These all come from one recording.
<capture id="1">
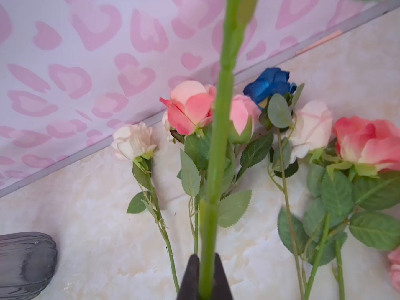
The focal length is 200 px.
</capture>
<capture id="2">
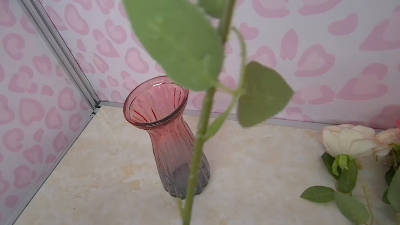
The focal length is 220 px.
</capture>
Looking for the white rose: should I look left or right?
Right.
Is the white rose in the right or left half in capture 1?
Left.
